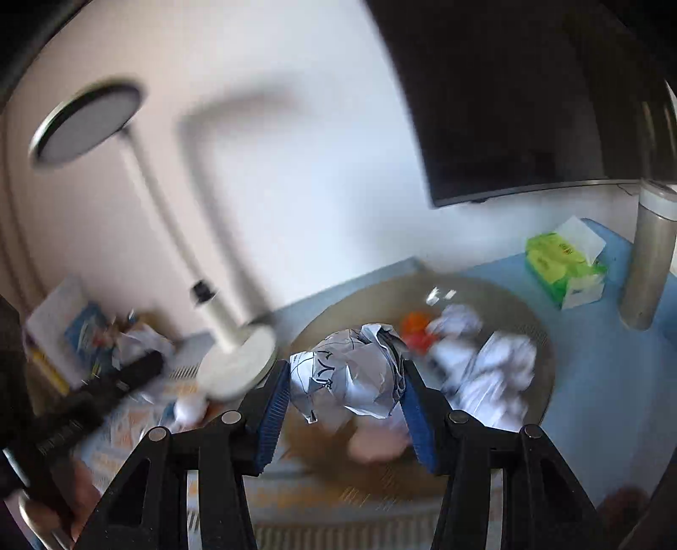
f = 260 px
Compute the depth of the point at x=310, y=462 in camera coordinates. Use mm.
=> 203
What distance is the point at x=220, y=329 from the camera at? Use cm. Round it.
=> 40
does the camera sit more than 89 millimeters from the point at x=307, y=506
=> yes
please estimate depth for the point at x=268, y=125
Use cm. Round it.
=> 30
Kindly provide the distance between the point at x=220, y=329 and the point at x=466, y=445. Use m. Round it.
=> 0.41
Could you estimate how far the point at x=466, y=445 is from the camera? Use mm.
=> 60
